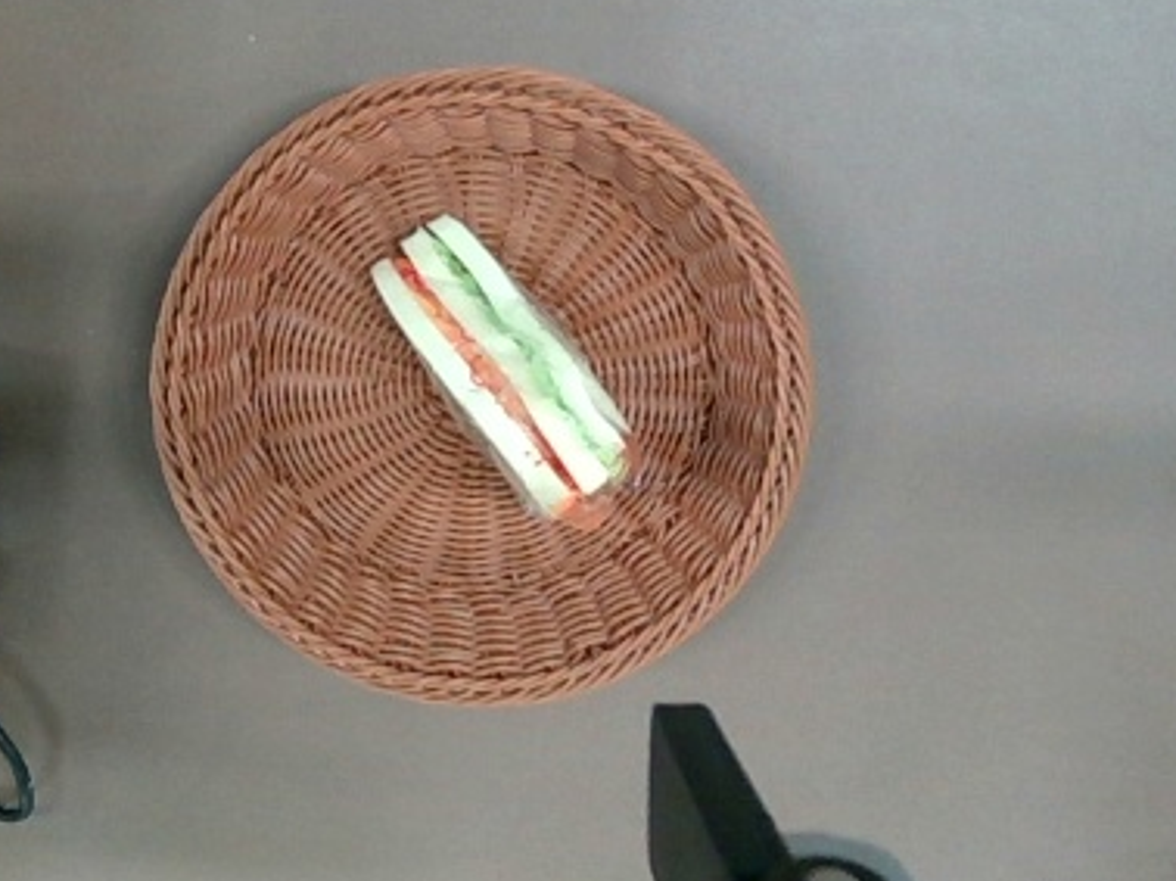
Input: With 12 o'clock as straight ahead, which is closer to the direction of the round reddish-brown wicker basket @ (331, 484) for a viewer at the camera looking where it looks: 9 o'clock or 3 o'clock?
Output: 9 o'clock
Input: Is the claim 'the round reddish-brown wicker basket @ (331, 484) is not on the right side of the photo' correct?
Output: Yes
